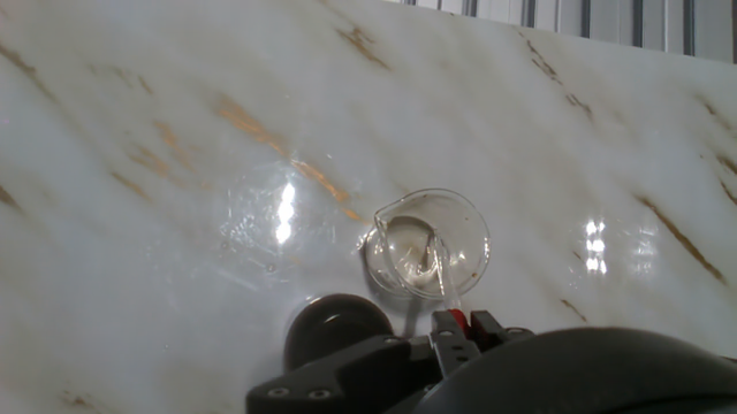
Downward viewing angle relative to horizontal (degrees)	77
